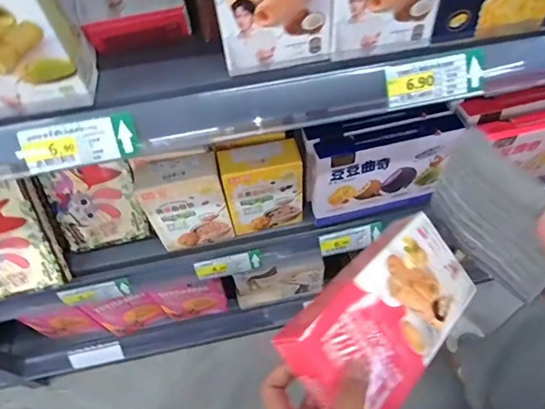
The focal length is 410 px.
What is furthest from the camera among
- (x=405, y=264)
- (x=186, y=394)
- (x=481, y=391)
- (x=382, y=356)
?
(x=186, y=394)

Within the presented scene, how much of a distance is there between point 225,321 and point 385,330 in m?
0.547

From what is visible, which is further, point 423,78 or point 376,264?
point 423,78

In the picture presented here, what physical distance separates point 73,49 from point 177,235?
281 mm

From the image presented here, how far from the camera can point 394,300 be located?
0.327m

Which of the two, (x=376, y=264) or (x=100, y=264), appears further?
(x=100, y=264)

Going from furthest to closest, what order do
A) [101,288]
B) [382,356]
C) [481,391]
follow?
[481,391] > [101,288] > [382,356]

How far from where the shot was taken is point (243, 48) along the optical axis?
0.338 m

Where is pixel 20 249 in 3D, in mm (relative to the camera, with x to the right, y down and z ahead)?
(-313, 55, 519)

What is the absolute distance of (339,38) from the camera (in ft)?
1.125

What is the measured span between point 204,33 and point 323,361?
309 millimetres

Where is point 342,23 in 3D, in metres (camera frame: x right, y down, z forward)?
(0.057, -0.148, 0.334)

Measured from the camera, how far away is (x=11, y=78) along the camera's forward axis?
31.8cm

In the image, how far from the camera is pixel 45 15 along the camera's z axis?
285 mm

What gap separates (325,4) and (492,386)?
66.9 cm

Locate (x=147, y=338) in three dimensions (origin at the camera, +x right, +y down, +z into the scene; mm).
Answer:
(-243, 261, 805)

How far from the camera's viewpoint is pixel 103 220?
0.554 metres

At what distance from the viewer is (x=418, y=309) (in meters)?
0.335

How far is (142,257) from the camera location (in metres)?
0.581

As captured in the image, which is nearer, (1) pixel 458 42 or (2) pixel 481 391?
(1) pixel 458 42

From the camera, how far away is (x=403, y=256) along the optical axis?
348 millimetres

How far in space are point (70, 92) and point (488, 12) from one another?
1.165ft

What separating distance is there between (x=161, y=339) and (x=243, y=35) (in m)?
0.656
